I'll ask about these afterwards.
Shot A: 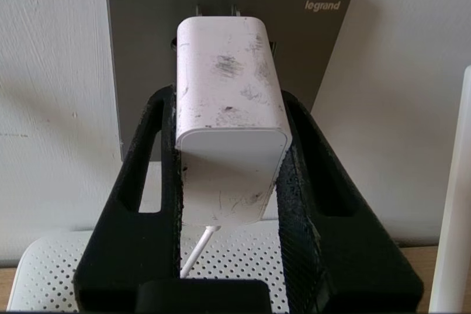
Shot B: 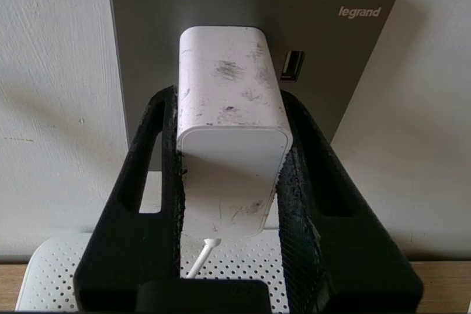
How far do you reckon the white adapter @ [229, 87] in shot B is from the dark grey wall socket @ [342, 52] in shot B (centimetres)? Around 5.1 cm
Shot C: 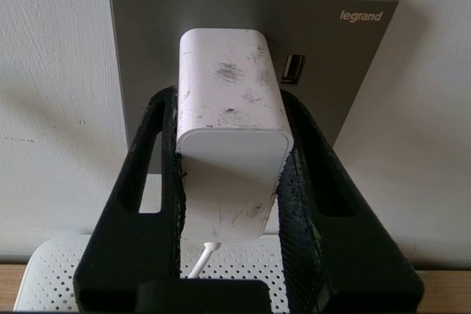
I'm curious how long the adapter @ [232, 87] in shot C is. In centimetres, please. Around 7.1 cm
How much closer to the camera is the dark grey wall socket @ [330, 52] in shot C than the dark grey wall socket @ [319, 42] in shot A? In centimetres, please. 2.1 cm
